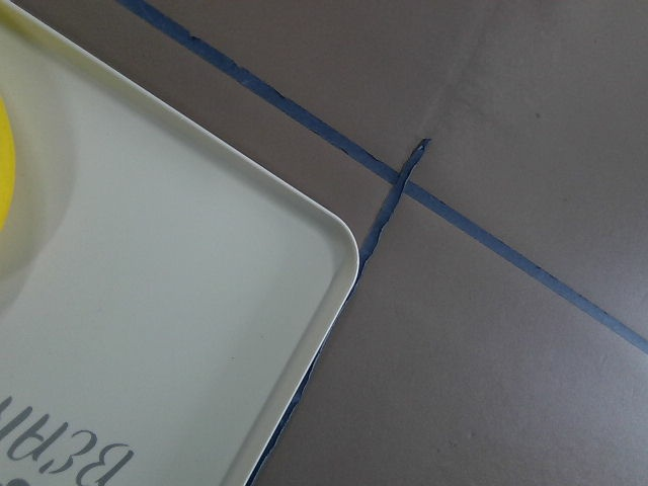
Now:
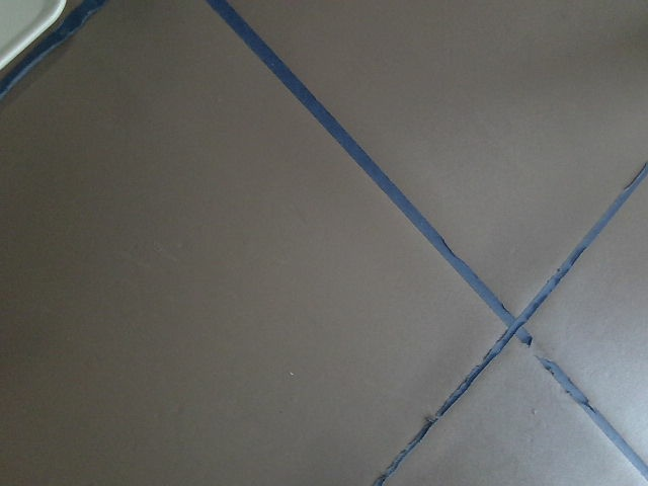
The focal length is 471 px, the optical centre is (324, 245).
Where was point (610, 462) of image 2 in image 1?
out of view
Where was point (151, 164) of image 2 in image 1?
[437, 374]
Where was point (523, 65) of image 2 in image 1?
out of view
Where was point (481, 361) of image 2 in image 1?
out of view
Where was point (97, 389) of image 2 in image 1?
out of view
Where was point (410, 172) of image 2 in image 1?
[622, 302]
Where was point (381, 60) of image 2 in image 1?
[580, 218]
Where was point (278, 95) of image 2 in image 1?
[516, 277]
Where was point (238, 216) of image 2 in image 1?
[509, 392]
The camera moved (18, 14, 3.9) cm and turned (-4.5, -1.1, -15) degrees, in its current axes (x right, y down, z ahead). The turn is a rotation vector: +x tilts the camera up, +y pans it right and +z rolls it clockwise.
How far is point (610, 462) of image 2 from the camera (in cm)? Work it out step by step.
Match in image 1: out of view, so can't triangulate
Estimated depth ≈ 47.7 cm
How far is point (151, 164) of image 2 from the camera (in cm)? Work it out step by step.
Match in image 1: (437, 374)
Lens distortion: small
Corrected for the turn = (437, 374) rotated by (4.5, 1.1, 15) degrees = (412, 361)
Disparity in x = 412 − 151 = 261 px
Pixels from centre = 412 − 324 = 88 px
Depth = (focal length × move right − pixels from centre × move ahead) / disparity = (471 × 18 − 88 × 3.9) / 261 = (8478 − 343.2) / 261 = 8134.8 / 261 = 31.2 cm
